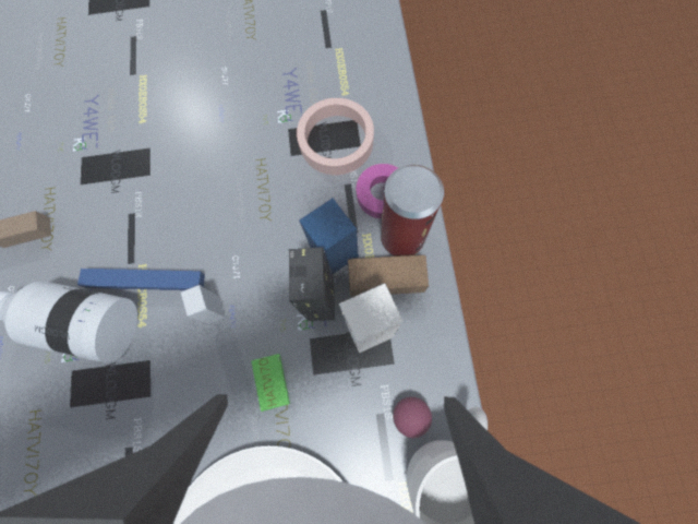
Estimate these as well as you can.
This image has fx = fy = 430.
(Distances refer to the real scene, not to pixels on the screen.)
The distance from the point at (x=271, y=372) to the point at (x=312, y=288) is 15 cm.
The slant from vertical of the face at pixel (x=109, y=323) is 0 deg.
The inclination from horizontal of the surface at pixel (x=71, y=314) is 9 deg.
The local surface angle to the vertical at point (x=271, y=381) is 90 deg.
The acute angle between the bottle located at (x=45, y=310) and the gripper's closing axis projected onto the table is 11 deg.
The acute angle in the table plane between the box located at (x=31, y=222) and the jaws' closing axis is 15 deg.
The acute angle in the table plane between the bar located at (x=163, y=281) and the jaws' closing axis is 2 deg.
